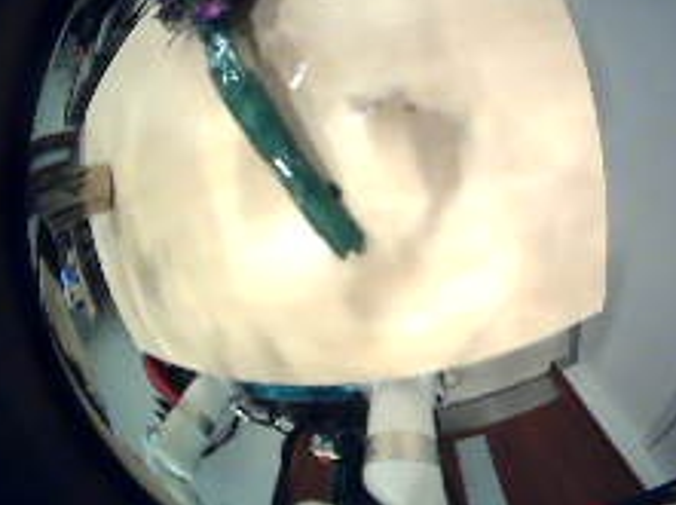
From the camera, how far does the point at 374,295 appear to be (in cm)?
26.4

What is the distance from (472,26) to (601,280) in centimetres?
36.5

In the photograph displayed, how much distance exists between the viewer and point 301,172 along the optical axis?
204 millimetres

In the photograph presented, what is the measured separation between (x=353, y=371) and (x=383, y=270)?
170 millimetres

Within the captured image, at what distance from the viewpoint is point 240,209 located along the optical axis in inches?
10.68

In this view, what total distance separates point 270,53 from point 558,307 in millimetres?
457

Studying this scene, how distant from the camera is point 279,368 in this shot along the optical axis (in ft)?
1.201

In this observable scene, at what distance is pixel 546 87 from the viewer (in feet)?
0.395

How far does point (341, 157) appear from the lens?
0.211 m

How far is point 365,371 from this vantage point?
0.321 metres

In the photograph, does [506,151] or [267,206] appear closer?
[506,151]

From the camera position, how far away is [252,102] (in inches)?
6.92

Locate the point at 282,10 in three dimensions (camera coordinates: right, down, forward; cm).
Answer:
(-9.0, -23.5, 17.0)

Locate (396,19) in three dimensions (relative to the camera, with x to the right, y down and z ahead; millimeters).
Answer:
(30, -212, 144)

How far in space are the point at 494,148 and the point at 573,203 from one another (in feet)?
0.399

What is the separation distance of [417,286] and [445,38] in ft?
0.852

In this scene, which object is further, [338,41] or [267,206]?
[267,206]

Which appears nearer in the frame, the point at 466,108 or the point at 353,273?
the point at 466,108

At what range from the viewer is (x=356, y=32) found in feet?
0.526

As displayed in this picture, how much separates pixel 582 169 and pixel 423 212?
0.192 meters

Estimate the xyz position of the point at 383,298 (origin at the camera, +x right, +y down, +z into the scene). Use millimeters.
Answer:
(49, 52, 262)
